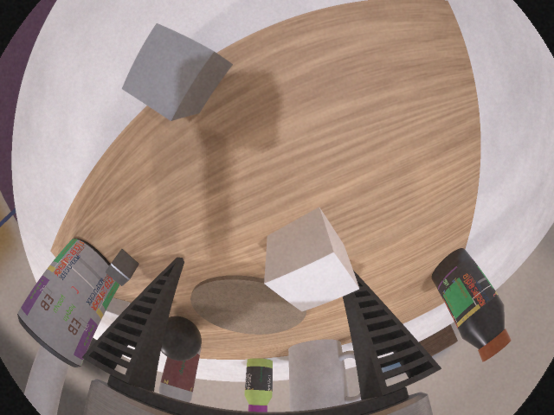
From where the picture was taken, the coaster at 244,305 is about 14.8cm away.
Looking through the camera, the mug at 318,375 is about 16.3cm away.
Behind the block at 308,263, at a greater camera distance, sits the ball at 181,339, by 6.6cm.
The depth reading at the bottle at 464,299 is 9.3cm.
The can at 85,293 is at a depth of 9.5cm.
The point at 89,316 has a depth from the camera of 9.1cm.
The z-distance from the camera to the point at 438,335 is 95.2cm.
